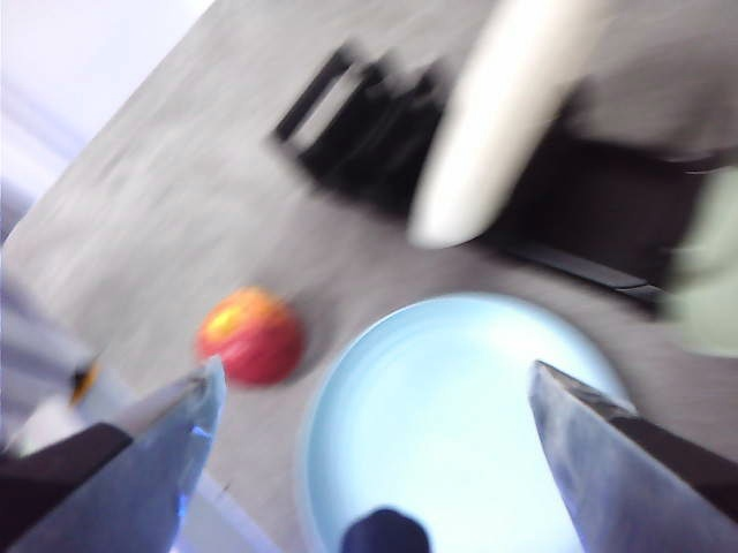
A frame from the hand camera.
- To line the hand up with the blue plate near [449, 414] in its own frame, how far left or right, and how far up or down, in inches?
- Right: 1.9 in, then down: 5.4 in.
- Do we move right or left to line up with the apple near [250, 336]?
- Left.
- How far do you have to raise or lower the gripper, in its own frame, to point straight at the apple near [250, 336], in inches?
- Down: 4.1 in.
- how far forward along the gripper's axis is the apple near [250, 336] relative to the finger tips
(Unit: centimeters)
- Approx. 21.7 cm.
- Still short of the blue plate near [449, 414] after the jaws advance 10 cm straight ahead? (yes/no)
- Yes.
